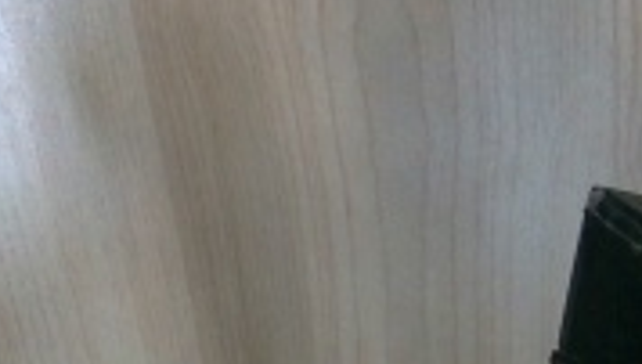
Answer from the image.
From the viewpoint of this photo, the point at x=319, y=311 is 165mm away.
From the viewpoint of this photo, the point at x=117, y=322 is 156mm away.
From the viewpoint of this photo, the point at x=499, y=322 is 175mm away.
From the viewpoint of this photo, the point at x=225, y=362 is 164mm away.
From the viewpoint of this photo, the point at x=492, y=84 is 160mm away.
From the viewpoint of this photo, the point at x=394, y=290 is 168mm away.
